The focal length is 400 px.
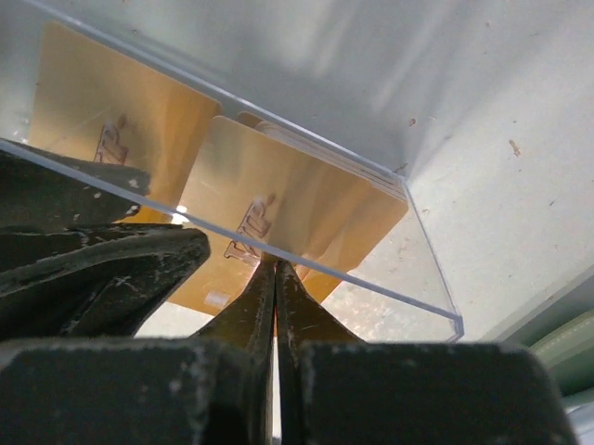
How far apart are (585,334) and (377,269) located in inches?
3.67

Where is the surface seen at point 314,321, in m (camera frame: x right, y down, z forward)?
(0.004, 0.022, 0.090)

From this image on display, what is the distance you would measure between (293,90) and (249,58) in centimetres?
1.6

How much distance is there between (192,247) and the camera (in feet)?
0.37

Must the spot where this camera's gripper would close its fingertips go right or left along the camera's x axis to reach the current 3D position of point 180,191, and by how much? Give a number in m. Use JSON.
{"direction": "left", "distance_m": 0.031}

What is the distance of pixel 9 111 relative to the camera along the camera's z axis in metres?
0.12

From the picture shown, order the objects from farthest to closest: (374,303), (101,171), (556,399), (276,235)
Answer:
1. (374,303)
2. (276,235)
3. (101,171)
4. (556,399)

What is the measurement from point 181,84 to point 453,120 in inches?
3.37

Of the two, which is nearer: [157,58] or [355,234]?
[157,58]

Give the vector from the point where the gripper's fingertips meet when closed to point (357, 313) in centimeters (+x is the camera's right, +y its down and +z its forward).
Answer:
(3.7, 2.5, 4.0)

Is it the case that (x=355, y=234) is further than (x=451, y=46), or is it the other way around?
(x=355, y=234)

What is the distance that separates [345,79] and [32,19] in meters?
0.09

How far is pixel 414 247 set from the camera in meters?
0.16

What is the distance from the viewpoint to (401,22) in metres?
0.11

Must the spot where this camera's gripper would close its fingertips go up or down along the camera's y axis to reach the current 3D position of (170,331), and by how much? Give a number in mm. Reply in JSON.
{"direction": "down", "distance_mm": 38}

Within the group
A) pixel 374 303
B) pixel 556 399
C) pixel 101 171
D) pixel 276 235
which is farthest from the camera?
pixel 374 303

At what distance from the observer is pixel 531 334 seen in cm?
19.7

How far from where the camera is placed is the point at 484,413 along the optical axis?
1.25 inches

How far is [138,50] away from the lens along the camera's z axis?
11.5 centimetres

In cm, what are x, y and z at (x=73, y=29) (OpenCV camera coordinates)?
(-6.4, -5.6, 11.1)

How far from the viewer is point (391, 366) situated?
34 mm

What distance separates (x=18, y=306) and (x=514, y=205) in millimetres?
155

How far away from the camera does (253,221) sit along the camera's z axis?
13.3 centimetres

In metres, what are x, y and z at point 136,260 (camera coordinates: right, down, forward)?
(-0.039, 0.009, 0.096)

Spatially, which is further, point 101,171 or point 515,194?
point 515,194

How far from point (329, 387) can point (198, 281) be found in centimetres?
13.3

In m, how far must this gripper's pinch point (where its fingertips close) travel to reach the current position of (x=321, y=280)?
0.03
